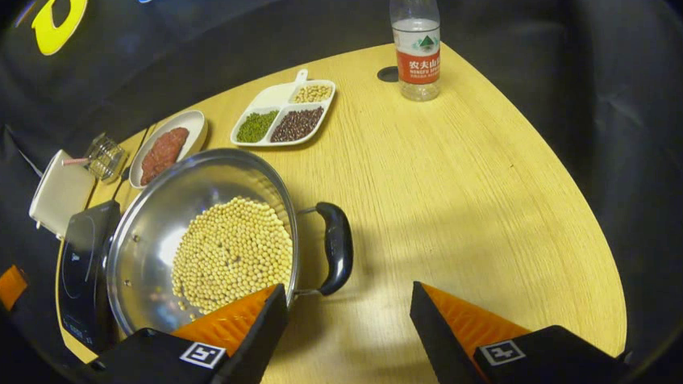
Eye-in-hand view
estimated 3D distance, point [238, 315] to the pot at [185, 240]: 23.6 cm.
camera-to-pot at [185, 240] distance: 28.6 cm.
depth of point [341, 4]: 40.1 cm.
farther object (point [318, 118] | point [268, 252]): Point [318, 118].
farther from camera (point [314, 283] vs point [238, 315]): Point [314, 283].
